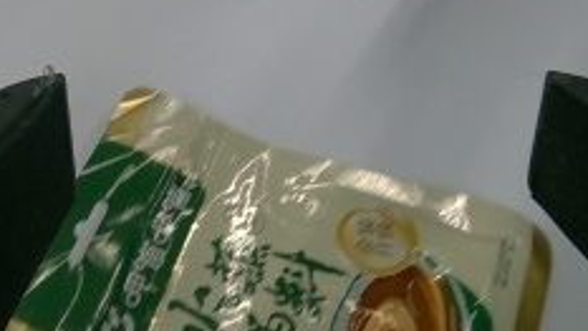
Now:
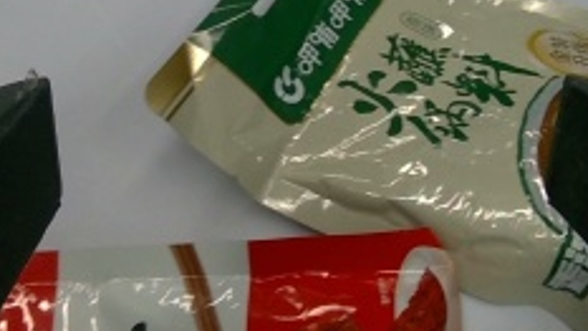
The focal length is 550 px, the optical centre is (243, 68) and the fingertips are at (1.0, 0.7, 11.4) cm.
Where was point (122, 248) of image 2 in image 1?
out of view
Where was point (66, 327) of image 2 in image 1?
out of view
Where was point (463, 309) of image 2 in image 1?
out of view
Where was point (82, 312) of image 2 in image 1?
out of view
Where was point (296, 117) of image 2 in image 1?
out of view
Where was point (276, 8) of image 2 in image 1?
[93, 247]
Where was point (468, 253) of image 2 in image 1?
out of view
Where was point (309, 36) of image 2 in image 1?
[133, 263]
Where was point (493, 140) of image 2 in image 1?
out of view
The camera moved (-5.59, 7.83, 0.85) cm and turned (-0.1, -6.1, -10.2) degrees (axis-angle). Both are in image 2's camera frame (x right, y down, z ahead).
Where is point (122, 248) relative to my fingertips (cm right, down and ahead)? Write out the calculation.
Match in image 1: out of view, so can't triangulate
Depth ≈ 16.5 cm
Right of the camera = (x - centre x) · depth / focal length = (122 - 243) · 16.5 / 550 = -3.6 cm
Down from the camera = (y - centre y) · depth / focal length = (248 - 68) · 16.5 / 550 = 5.4 cm
Offset = (right, down, depth) - fingertips = (-3.6, 5.4, 16.5) - (1.0, 0.7, 11.4) = (-4.6, 4.7, 5.1) cm
If I closed now, would that point be between the fingertips? no
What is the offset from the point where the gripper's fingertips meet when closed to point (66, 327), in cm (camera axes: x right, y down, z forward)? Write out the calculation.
Match in image 1: out of view, so can't triangulate
Depth ≈ 15.5 cm
Right of the camera = (x - centre x) · depth / focal length = (66 - 243) · 15.5 / 550 = -5.0 cm
Down from the camera = (y - centre y) · depth / focal length = (327 - 68) · 15.5 / 550 = 7.3 cm
Offset = (right, down, depth) - fingertips = (-5.0, 7.3, 15.5) - (1.0, 0.7, 11.4) = (-6.0, 6.6, 4.1) cm
If I closed now, would that point be between the fingertips? no
